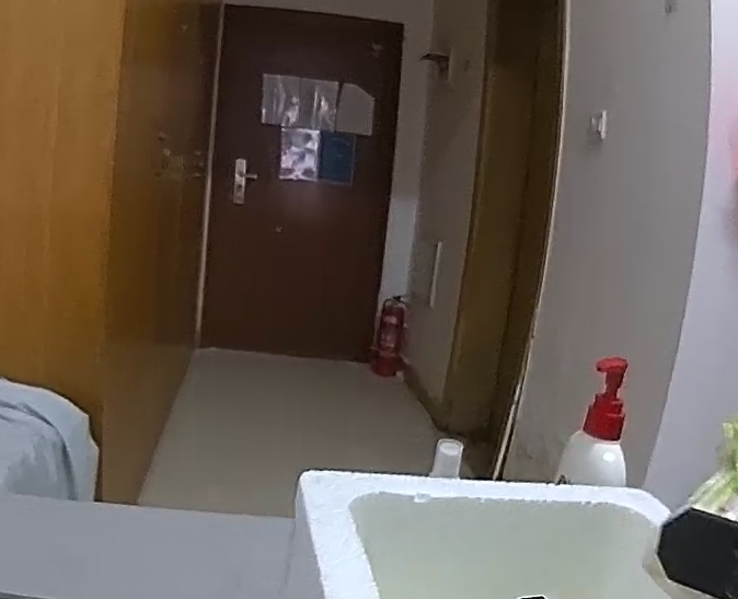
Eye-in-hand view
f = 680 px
Tell me how far into the scene the surface at x=416, y=131 sits, measured from the camera. Give it in m.

It's roughly 3.93 m from the lens.

how far away is the surface at x=691, y=221 from the surface at x=189, y=55
Give it in m.

Somewhere around 1.90 m.

I wonder if the surface at x=552, y=326 is further away from the camera than the surface at x=26, y=585.

yes

Depth reading at the surface at x=189, y=55? Give it in m.

The surface at x=189, y=55 sits about 2.45 m away.

Which sits closer to the camera, the surface at x=691, y=221 or the surface at x=408, y=387, in this frame?

The surface at x=691, y=221.

Quick one: depth of the surface at x=451, y=331? Give it in m.

Maybe 3.08 m.

